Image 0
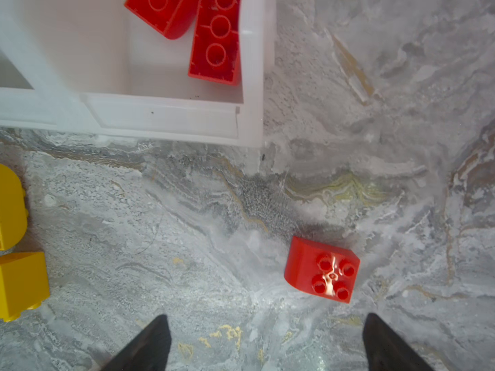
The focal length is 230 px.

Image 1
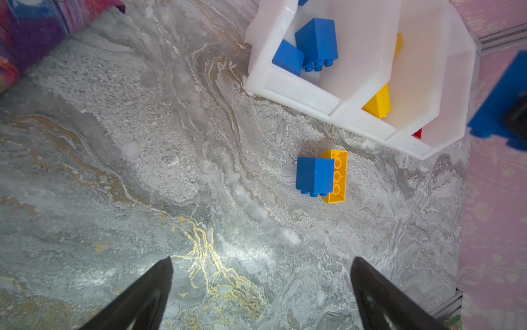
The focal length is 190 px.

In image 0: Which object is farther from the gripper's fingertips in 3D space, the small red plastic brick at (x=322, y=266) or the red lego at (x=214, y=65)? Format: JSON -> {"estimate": "red lego"}
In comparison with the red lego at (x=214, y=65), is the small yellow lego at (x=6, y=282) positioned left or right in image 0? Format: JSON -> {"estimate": "left"}
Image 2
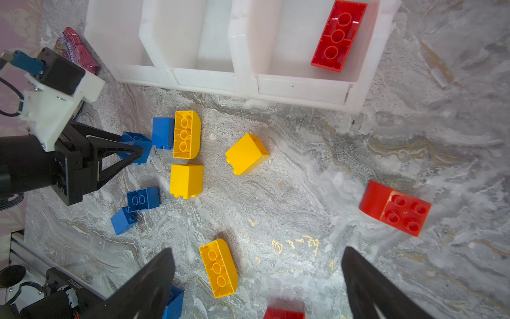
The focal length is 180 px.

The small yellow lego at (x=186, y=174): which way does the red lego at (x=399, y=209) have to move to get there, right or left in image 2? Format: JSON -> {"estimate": "left"}
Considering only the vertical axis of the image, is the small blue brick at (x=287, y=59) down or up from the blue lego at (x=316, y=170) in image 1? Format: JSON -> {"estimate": "up"}
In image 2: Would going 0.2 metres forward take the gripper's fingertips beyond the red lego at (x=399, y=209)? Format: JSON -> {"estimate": true}
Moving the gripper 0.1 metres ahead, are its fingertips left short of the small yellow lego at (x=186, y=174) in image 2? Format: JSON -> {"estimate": true}
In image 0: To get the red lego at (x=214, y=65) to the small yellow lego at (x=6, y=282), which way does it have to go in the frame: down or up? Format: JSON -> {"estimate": "down"}
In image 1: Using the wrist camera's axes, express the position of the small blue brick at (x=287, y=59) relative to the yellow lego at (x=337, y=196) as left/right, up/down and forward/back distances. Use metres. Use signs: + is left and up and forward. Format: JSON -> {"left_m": 0.074, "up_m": 0.146, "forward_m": -0.052}
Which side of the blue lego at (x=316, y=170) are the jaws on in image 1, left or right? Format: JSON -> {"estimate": "left"}
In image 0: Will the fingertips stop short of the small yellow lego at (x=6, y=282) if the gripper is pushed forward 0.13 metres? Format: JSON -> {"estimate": false}
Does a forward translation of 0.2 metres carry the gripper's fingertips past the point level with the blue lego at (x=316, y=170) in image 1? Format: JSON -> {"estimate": true}
